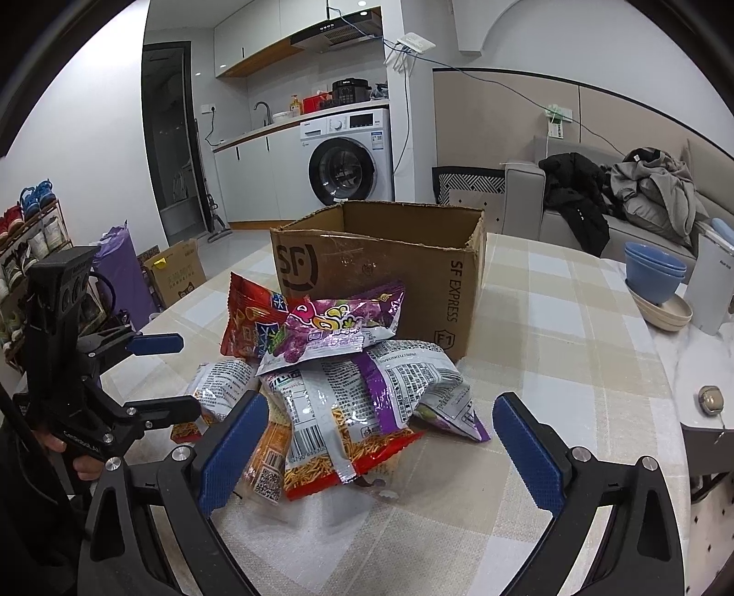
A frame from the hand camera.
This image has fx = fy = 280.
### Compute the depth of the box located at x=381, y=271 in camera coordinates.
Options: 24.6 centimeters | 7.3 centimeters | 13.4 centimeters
24.6 centimeters

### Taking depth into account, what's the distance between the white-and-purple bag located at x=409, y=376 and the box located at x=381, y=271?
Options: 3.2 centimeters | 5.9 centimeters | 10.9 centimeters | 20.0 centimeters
10.9 centimeters

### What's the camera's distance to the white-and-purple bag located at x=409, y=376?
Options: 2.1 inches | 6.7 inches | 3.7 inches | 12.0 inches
6.7 inches

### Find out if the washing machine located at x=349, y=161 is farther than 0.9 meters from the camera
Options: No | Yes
Yes

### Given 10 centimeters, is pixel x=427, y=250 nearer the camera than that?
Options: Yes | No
No

